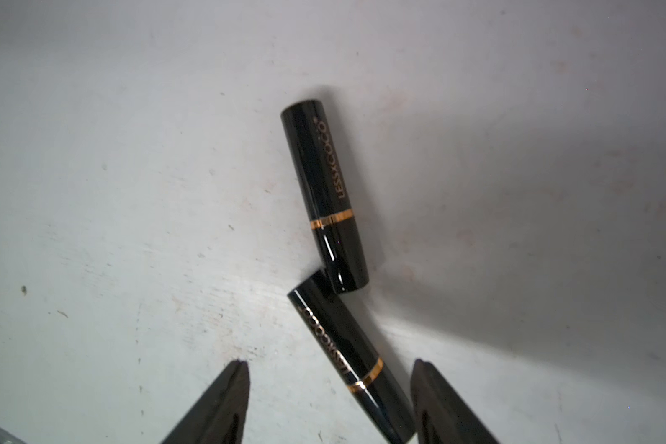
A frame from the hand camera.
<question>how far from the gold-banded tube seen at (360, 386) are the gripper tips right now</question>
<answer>3.8cm</answer>
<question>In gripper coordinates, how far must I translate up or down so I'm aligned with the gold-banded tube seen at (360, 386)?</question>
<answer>down 3.1cm</answer>
